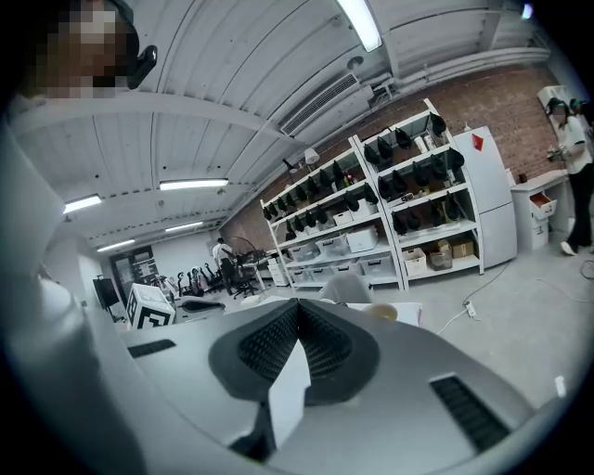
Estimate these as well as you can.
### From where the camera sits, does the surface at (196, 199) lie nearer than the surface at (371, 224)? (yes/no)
No.

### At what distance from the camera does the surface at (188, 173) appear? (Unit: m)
2.29 meters.

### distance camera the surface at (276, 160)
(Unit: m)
3.22 meters.

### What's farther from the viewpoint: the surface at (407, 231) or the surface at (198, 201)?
The surface at (198, 201).

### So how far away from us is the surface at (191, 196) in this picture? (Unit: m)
3.11 meters.

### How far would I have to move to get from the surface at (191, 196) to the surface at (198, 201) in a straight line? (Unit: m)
0.45 meters.

